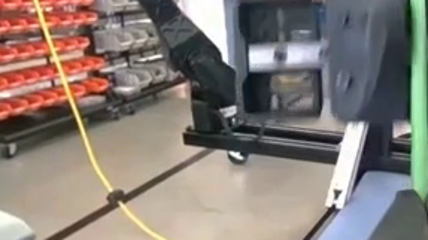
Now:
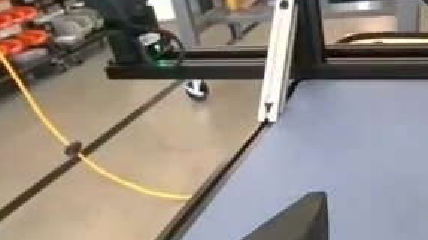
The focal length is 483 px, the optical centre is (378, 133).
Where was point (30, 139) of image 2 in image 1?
[74, 180]
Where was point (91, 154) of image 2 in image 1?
[128, 203]
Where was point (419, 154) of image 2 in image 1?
out of view
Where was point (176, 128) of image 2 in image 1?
[212, 189]
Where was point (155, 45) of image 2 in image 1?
[233, 118]
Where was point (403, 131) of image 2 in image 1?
out of view
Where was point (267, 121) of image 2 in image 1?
[334, 207]
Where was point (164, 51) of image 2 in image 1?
[240, 124]
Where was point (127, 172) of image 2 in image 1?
[160, 225]
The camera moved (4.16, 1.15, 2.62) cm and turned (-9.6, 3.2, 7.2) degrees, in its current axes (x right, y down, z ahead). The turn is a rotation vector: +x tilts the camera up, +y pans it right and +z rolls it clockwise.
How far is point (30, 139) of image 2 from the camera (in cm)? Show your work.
In image 1: (74, 180)
Lens distortion: too large to triangulate
Depth ≈ 241.2 cm
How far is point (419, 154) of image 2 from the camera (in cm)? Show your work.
In image 1: out of view, so can't triangulate
Depth ≈ 40.3 cm
